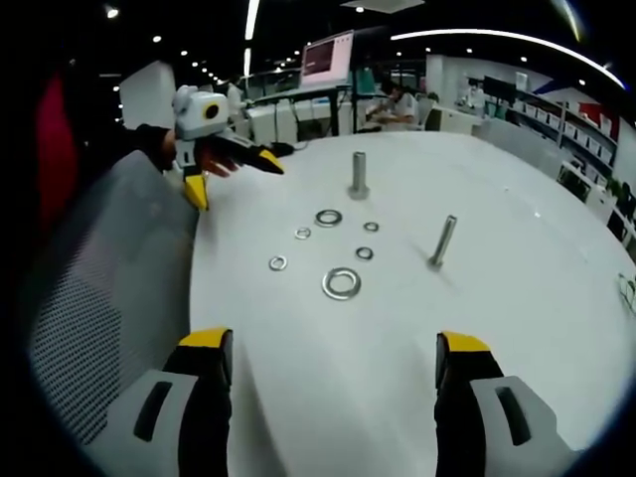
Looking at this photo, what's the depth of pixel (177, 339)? The z-distance from the camera to pixel (177, 339) is 14.8 centimetres.
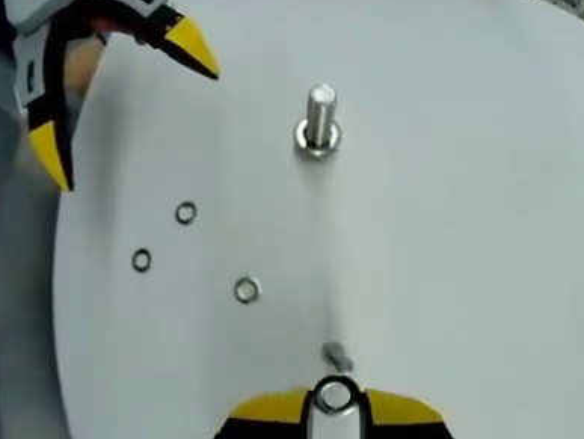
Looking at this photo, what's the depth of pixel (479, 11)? The z-distance from the camera to pixel (479, 11) is 32.6 centimetres.
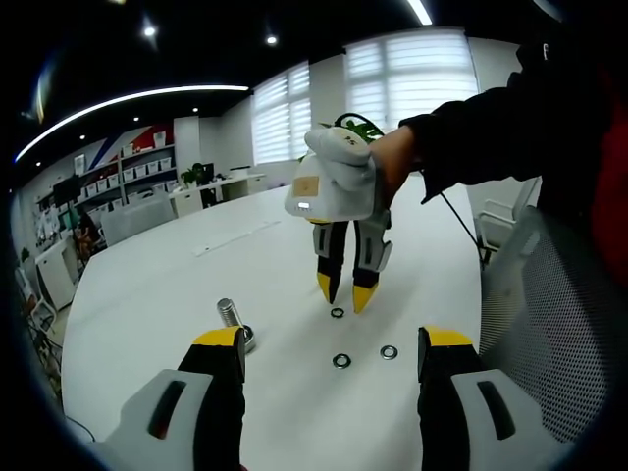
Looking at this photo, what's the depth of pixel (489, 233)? The z-distance from the camera to pixel (489, 233) is 107.0 centimetres.
